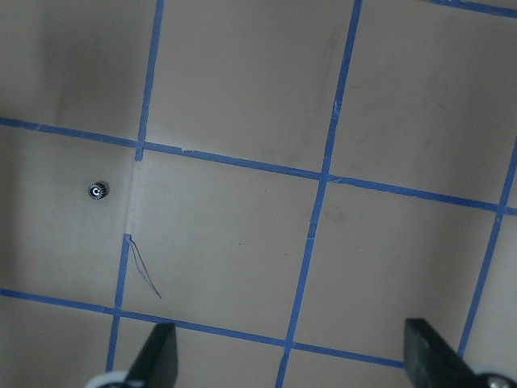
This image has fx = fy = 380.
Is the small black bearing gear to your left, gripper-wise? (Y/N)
Y
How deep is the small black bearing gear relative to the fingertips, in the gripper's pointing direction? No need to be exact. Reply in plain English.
Along the gripper's pointing direction, the small black bearing gear lies ahead of the fingertips by 35cm.
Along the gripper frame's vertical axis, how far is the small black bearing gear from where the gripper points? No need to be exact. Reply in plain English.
Seen from the wrist camera, the small black bearing gear sits off the gripper axis vertically, at 2cm up.
